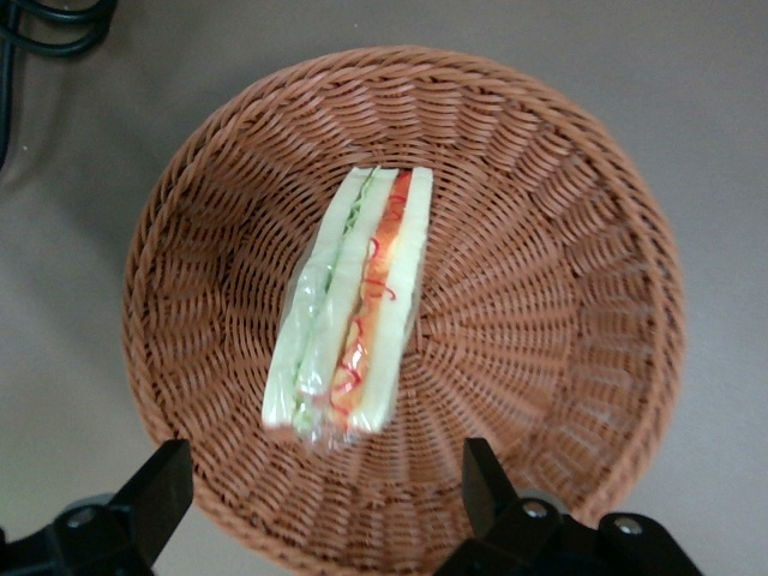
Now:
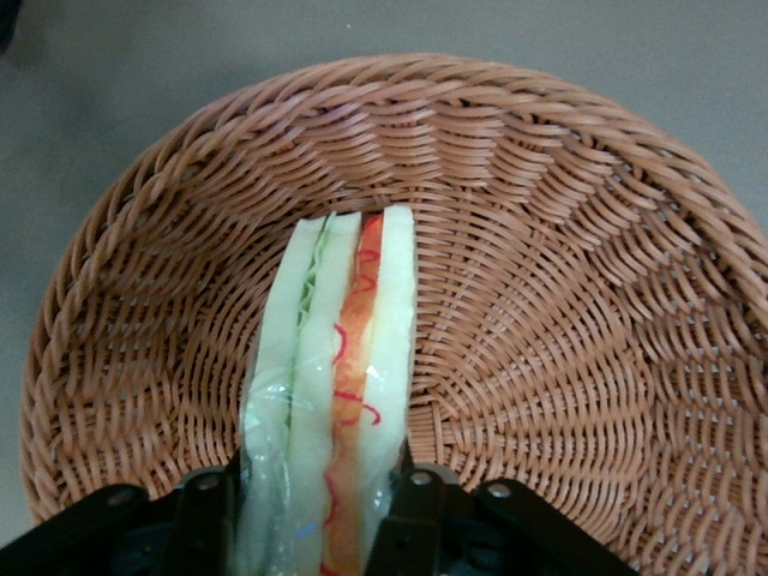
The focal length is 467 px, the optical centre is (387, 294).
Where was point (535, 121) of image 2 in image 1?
[482, 92]
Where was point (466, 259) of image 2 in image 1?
[439, 196]
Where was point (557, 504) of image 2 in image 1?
[506, 380]
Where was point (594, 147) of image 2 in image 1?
[522, 110]
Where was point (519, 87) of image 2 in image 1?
[469, 68]
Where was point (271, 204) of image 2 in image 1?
[298, 155]
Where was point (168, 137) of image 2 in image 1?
[230, 102]
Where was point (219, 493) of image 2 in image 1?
on the gripper
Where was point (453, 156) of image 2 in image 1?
[429, 119]
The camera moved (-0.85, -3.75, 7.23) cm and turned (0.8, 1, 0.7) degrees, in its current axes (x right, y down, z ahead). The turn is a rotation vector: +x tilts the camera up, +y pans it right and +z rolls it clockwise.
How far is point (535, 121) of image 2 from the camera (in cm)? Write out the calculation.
Same point in image 1: (482, 92)
Lens distortion: small
With the camera's turn undone = (482, 92) rotated by (-0.8, -1, -0.7) degrees = (471, 99)
Shift in x = 471 - 535 = -64 px
Pixels from centre = 471 - 387 = 84 px
Depth = (focal length × move right - pixels from centre × move ahead) / shift = (467 × (-0.85) - 84 × 7.23) / (-64) = (-396.95 - 607.32) / (-64) = -1004.27 / (-64) = 15.7 cm
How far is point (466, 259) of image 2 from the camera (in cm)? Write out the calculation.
Same point in image 1: (439, 196)
Lens distortion: small
With the camera's turn undone = (439, 196) rotated by (-0.8, -1, -0.7) degrees = (429, 202)
Shift in y = 202 - 259 = -57 px
Pixels from centre = 202 - 294 = -92 px
Depth = (focal length × move down - pixels from centre × move ahead) / shift = (467 × (-3.75) - (-92) × 7.23) / (-57) = (-1751.25 - (-665.16)) / (-57) = -1086.09 / (-57) = 19.1 cm
